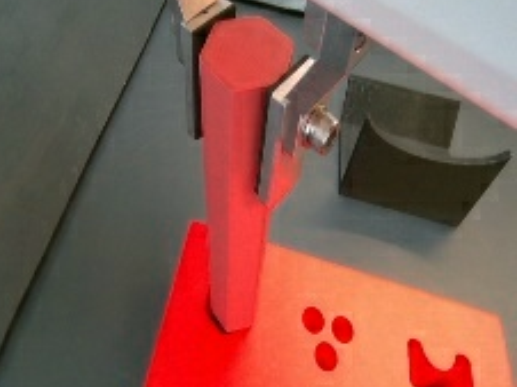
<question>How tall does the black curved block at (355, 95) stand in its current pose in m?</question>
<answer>The black curved block at (355, 95) stands 0.068 m high.</answer>
